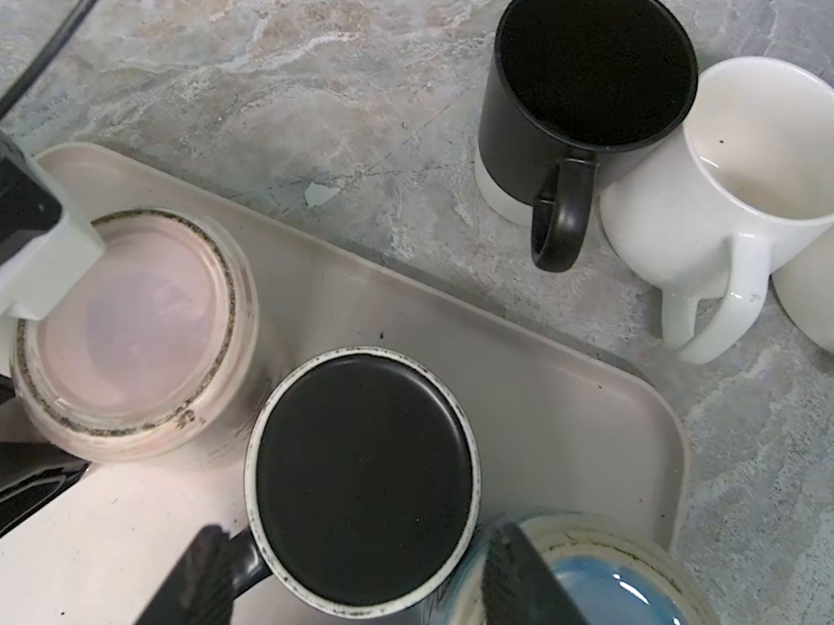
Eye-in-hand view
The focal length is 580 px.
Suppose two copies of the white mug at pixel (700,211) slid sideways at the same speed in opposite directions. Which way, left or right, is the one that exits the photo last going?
left

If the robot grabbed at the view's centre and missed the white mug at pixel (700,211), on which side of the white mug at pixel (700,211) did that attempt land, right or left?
left

